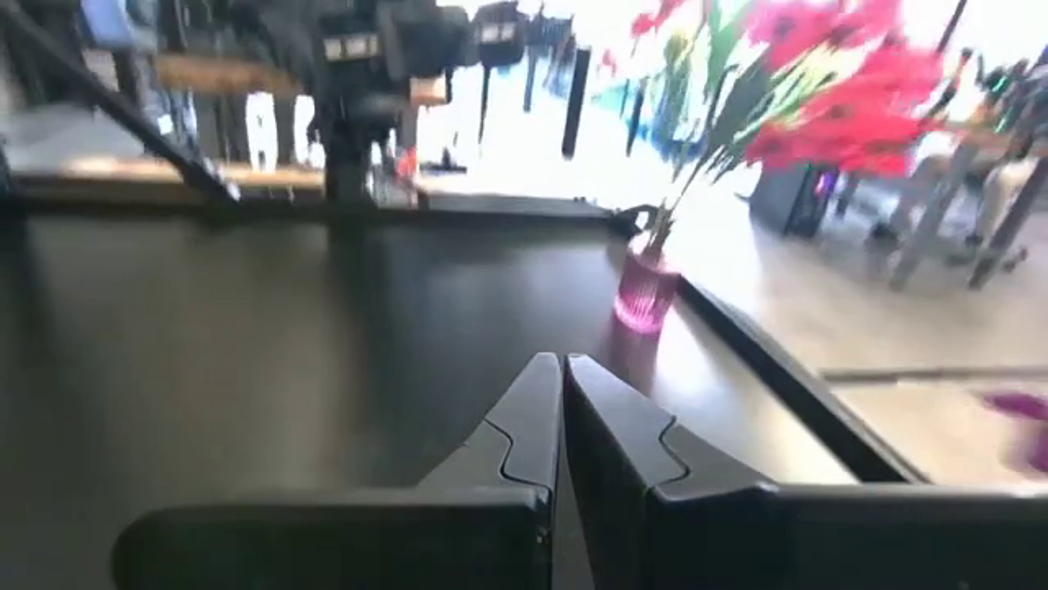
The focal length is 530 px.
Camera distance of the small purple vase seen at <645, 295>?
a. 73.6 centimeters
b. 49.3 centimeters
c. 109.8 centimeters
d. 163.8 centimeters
b.
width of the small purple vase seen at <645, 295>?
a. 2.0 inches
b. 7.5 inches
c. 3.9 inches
a.
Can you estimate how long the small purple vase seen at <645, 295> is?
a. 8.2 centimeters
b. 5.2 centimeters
a.
